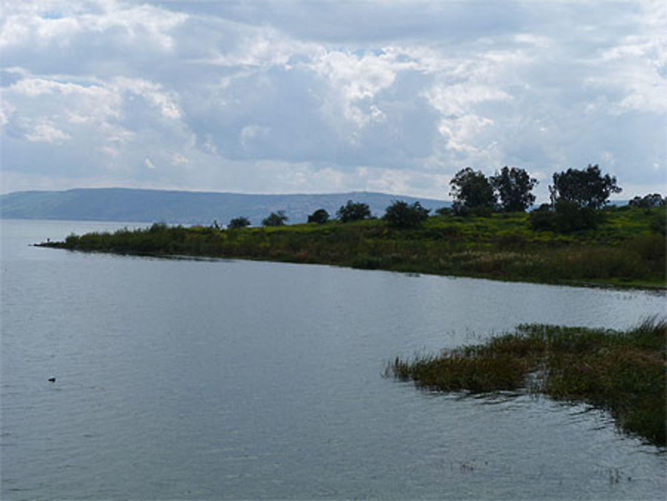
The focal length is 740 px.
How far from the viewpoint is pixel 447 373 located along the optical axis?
29.5 metres

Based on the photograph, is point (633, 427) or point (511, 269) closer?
point (633, 427)

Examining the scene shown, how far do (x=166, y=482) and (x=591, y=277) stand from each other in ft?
212

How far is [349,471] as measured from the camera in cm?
2017

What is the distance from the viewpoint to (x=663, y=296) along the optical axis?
63.7 meters

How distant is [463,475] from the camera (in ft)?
65.3

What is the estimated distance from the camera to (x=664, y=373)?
94.5 feet

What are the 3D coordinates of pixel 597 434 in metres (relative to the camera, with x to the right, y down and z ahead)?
(8.32, 5.79, 23.25)

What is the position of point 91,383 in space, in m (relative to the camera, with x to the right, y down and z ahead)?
(-9.53, 5.26, 29.12)

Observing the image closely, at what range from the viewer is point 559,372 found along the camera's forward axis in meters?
29.6

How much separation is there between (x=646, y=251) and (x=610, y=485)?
212ft

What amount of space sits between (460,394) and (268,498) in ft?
38.4

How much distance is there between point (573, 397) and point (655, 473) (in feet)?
23.3

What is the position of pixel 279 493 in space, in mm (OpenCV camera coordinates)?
(-1347, 6109, 18547)

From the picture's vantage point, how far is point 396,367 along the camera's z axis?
103ft

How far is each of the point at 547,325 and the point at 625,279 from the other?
119 ft

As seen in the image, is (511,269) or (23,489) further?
(511,269)

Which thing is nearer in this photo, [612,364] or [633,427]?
[633,427]

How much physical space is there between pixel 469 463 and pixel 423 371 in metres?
9.59

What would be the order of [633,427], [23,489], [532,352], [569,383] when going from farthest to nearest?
1. [532,352]
2. [569,383]
3. [633,427]
4. [23,489]

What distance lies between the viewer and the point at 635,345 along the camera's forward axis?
115 feet

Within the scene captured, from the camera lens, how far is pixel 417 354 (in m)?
35.1

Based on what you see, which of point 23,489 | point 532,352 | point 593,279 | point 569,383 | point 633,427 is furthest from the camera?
point 593,279
